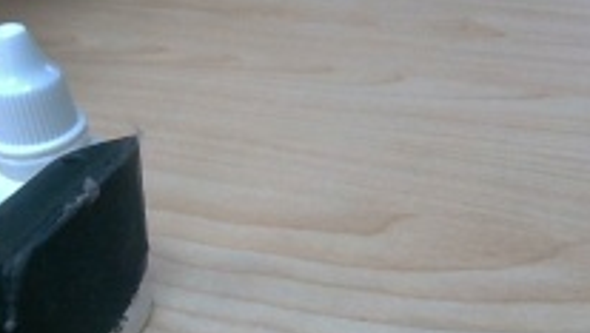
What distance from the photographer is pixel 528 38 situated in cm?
31.7

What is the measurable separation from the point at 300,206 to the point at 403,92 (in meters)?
0.09

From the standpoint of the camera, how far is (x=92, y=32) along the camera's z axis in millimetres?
327

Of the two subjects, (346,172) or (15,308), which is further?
(346,172)

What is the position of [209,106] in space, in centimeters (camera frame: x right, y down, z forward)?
(-3.6, -2.5, 26.4)

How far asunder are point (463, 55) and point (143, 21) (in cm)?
17.1

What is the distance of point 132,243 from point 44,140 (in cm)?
5.1

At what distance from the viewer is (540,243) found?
0.629 feet

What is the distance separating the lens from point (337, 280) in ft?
0.59

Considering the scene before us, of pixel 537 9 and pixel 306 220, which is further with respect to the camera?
pixel 537 9

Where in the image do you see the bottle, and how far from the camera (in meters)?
(32, 115), 0.129 meters

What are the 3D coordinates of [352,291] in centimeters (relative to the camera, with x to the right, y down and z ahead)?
(1.7, 3.6, 17.8)

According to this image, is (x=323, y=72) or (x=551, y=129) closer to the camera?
(x=551, y=129)

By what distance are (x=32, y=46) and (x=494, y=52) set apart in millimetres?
234

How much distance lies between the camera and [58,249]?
72 mm

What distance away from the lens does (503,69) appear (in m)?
0.29

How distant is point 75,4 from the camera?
1.180 feet

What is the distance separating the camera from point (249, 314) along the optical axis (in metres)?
0.17
